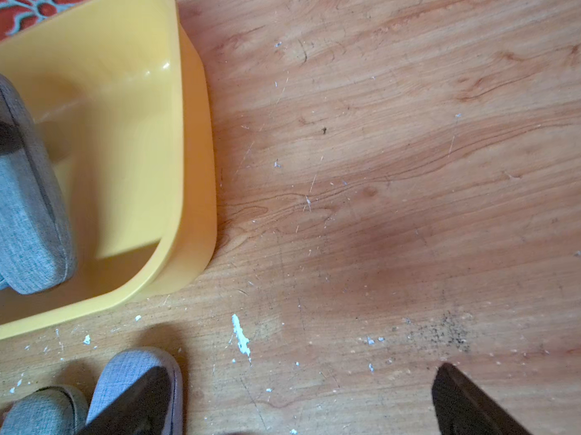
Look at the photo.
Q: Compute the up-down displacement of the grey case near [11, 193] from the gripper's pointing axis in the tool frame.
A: Up by 0.4 inches
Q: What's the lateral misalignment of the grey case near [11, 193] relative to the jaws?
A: Left by 8.8 inches
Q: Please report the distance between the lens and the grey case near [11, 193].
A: 8.4 inches
